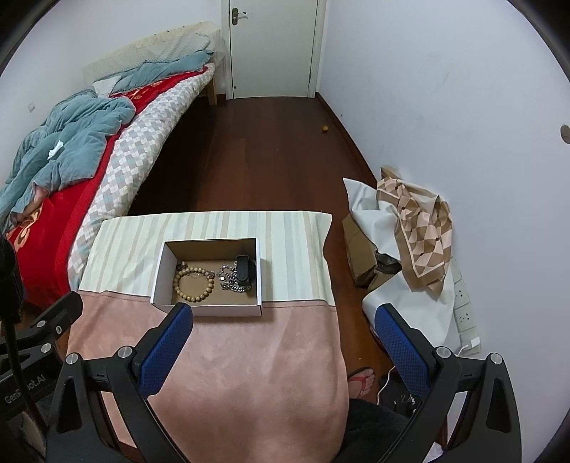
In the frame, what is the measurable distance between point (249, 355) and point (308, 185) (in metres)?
1.031

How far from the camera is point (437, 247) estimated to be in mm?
586

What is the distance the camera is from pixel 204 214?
1.593 ft

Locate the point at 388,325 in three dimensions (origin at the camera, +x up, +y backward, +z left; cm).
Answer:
(-4.0, -9.3, -5.1)

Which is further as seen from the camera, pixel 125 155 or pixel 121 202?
pixel 125 155

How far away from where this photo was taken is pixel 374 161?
1125 millimetres

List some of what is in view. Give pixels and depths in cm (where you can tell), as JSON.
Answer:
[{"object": "patterned scarf", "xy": [420, 228], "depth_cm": 65.4}, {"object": "wooden bead bracelet", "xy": [193, 283]}, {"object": "black watch", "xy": [244, 270], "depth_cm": 35.6}, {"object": "white cardboard box", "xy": [227, 311], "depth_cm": 32.7}, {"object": "cloth-covered table", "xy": [249, 356], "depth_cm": 32.9}, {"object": "bed", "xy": [63, 199]}]

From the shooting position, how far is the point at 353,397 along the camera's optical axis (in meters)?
0.587

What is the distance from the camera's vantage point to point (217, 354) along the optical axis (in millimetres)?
327

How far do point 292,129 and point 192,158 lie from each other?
2.574 ft

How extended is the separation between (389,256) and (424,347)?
73.8cm

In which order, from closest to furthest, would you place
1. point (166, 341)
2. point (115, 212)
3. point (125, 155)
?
point (166, 341) < point (115, 212) < point (125, 155)

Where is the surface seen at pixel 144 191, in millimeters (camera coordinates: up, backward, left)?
(308, -1123, 843)

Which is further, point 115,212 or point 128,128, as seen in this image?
point 128,128

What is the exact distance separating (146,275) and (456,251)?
0.915 metres

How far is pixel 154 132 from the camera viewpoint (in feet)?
2.332

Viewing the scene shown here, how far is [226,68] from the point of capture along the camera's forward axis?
159.2 cm

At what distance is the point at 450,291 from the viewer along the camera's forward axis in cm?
58.2
